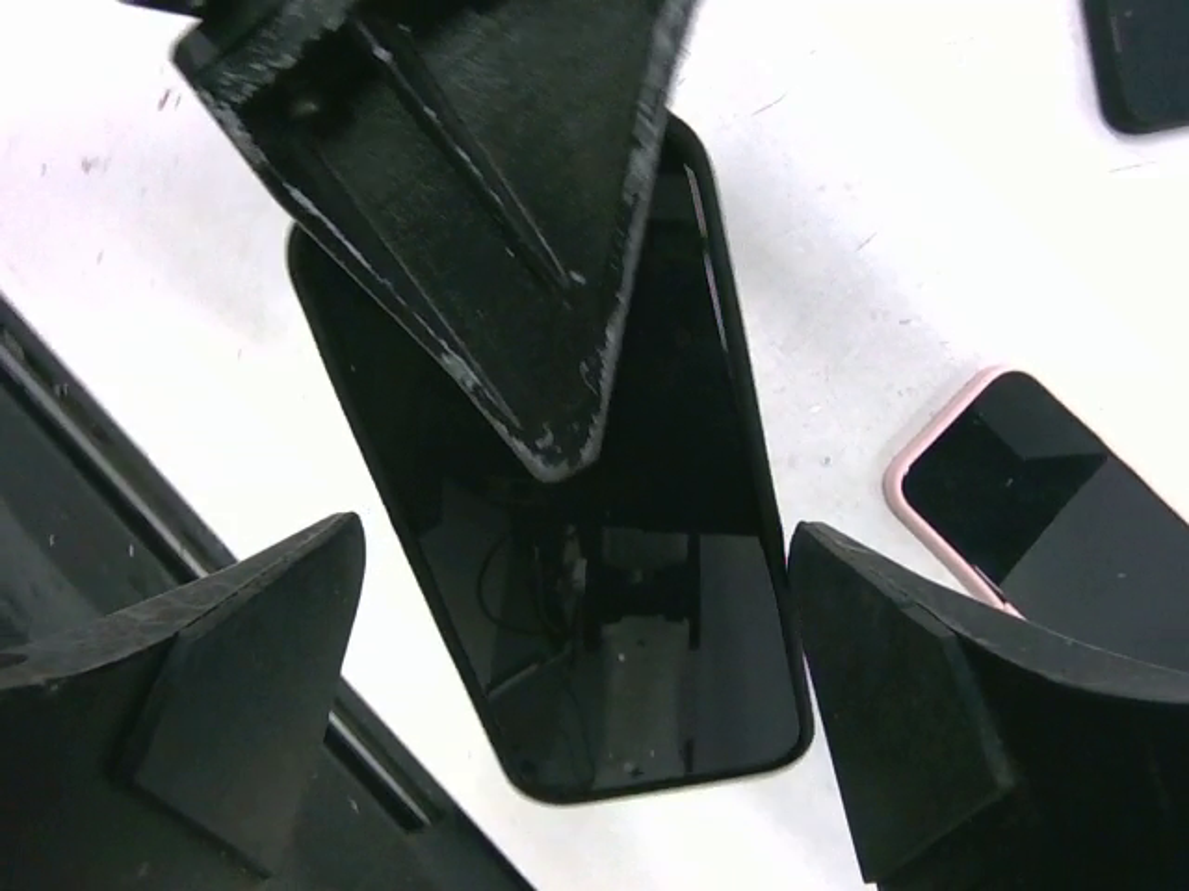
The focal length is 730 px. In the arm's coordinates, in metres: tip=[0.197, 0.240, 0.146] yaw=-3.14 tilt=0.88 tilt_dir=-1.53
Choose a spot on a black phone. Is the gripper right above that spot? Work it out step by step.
Black phone: at (632, 706)
Going straight down, the gripper lands at: (576, 534)
Gap right in the image ~ 0.012 m
Gap up in the image ~ -0.041 m
Image right, in the arm's axes = (cos(yaw), sin(yaw)) = (cos(-3.14), sin(-3.14)) = (-1.000, -0.002)
Image up, in the arm's axes = (-sin(yaw), cos(yaw)) = (0.002, -1.000)
Move = gap right * image right + gap up * image up = 0.012 * (-1.000, -0.002) + (-0.041) * (0.002, -1.000) = (-0.012, 0.041) m
Goal = tip + move = (0.197, 0.240) + (-0.012, 0.041) = (0.185, 0.281) m
Length of the move = sqrt((-0.012)**2 + 0.041**2) = 0.043 m
Lined up (within 0.02 m)? 0.043 >= 0.02, so no
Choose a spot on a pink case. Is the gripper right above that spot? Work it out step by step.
Pink case: at (1011, 492)
Going straight down, the gripper lands at: (576, 534)
Gap right in the image ~ 0.159 m
Gap up in the image ~ 0.003 m
Image right, in the arm's axes = (cos(yaw), sin(yaw)) = (cos(-3.14), sin(-3.14)) = (-1.000, -0.002)
Image up, in the arm's axes = (-sin(yaw), cos(yaw)) = (0.002, -1.000)
Move = gap right * image right + gap up * image up = 0.159 * (-1.000, -0.002) + 0.003 * (0.002, -1.000) = (-0.159, -0.003) m
Goal = tip + move = (0.197, 0.240) + (-0.159, -0.003) = (0.038, 0.237) m
Length of the move = sqrt((-0.159)**2 + (-0.003)**2) = 0.159 m
Lined up (within 0.02 m)? 0.159 >= 0.02, so no
